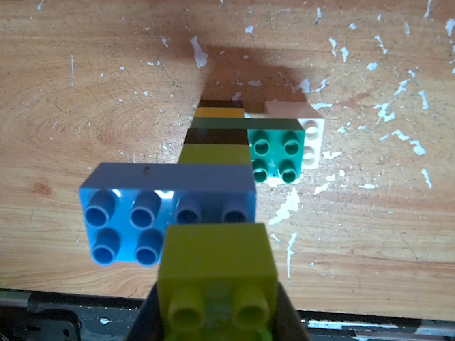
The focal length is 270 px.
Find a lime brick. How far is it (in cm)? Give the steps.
Location: (216, 283)
Edges: (159, 299), (276, 295)
Apparent size = √((276 − 159)² + (299 − 295)²) = 117 px
Actual size ≈ 2.9 cm
Distance = focal length × actual size ÷ apparent size = 270 × 2.9 ÷ 117 = 6.7 cm
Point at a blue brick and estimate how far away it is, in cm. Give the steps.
Location: (135, 197)
Edges: (83, 214), (255, 215)
Apparent size = √((255 − 83)² + (215 − 214)²) = 172 px
Actual size ≈ 6.0 cm
Distance = focal length × actual size ÷ apparent size = 270 × 6.0 ÷ 172 = 9.4 cm
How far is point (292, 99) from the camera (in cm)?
19.9
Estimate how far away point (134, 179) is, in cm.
10.1
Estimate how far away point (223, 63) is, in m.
0.19
